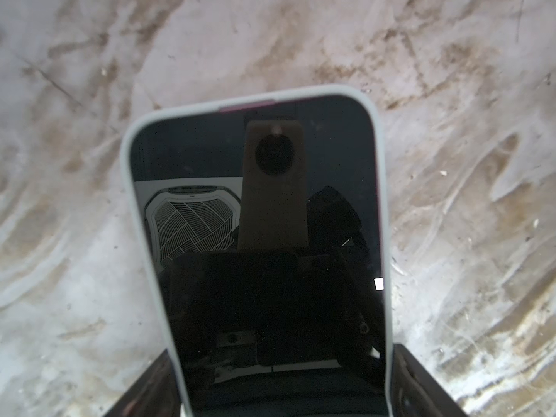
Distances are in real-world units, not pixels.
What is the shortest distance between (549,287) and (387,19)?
109 millimetres

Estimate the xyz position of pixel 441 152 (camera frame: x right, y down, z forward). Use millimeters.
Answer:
(55, -17, 86)

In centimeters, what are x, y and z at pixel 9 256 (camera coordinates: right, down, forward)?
(-9.1, 1.5, 9.2)

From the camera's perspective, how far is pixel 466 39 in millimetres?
80

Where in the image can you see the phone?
(263, 232)

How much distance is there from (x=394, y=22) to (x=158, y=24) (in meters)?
0.070

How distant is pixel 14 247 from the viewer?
3.59 inches

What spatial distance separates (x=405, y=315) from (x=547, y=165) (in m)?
0.069

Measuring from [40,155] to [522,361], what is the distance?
19.0 centimetres

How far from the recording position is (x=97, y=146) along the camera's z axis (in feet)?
0.280

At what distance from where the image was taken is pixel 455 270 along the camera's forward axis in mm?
93

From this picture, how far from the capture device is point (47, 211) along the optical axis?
0.089m

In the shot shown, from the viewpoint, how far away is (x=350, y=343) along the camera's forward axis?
3.35 inches

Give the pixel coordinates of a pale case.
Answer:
(382, 212)

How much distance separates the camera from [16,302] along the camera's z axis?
9.5cm

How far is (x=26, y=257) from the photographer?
9.2 cm
